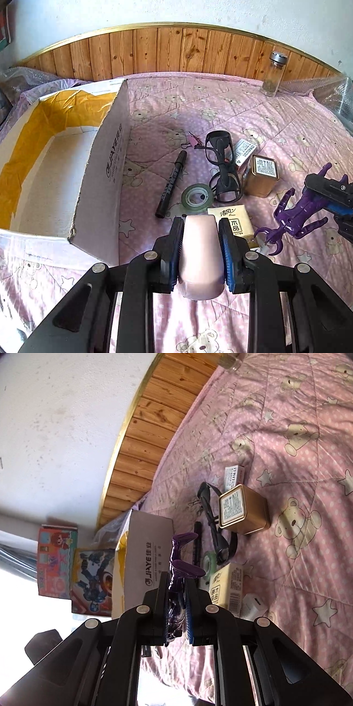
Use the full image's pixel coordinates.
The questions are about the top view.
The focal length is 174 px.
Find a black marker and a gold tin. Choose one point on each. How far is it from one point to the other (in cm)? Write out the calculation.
Black marker: pixel (171, 181), depth ≈ 26.7 cm
Gold tin: pixel (261, 178), depth ≈ 25.2 cm
Difference across the image ≈ 13.7 cm
Depth difference = 26.7 - 25.2 = 1.5 cm
Straight-line distance = √(difference across the image² + depth difference²) = √(13.7² + 1.5²) = 13.8 cm
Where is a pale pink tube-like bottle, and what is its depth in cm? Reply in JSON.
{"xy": [201, 257], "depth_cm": 8.3}
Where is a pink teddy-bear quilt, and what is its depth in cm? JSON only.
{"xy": [299, 122], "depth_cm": 48.6}
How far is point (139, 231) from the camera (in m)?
0.221
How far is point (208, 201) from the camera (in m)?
0.245
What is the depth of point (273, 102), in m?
0.558
